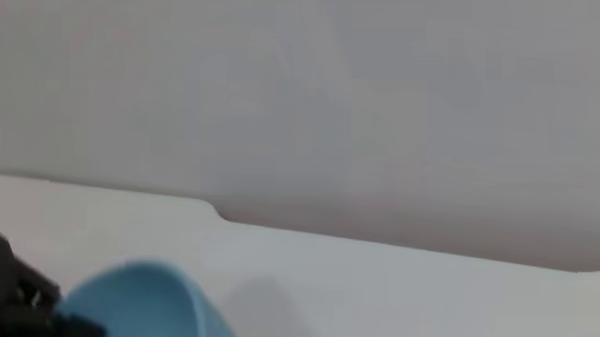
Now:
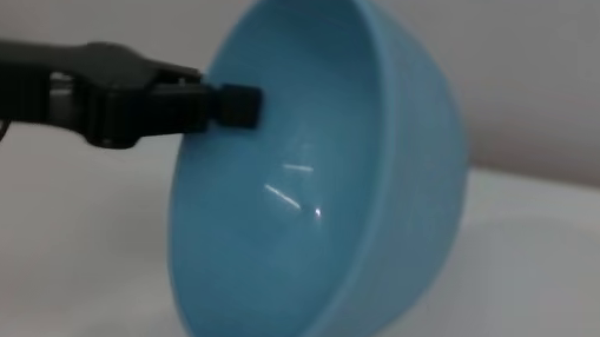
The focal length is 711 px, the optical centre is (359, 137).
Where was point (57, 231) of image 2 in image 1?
out of view
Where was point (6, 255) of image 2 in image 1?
out of view
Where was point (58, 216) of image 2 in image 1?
out of view
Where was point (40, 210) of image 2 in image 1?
out of view
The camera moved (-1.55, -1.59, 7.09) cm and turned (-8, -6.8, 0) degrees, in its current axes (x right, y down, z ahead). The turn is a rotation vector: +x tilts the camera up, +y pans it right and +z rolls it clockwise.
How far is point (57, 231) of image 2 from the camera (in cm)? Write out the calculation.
Same point in image 1: out of view, so can't triangulate
Estimated depth: about 61.3 cm
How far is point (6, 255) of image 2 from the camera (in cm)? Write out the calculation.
Same point in image 1: out of view, so can't triangulate
Estimated depth: about 60.5 cm
